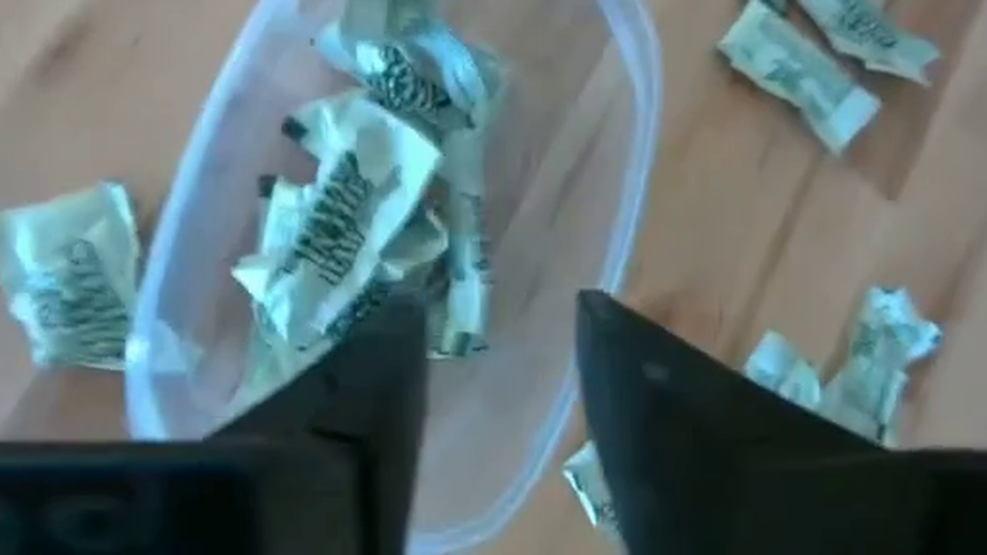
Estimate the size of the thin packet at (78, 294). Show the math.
Actual span ≈ 4.3 cm
Edges: (51, 201), (100, 367)
Span in the image = sqrt((100 - 51)^2 + (367 - 201)^2) = 173 px
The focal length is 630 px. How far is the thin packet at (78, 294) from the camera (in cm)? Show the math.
Distance = focal length * actual span / span in the image = 630 * 4.3 / 173 = 15.7 cm
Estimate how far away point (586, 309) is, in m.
0.099
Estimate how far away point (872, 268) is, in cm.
23.2
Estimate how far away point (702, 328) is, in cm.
21.0
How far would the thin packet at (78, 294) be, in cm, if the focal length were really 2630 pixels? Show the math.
Distance = focal length * actual span / span in the image = 2630 * 4.3 / 173 = 65.4 cm
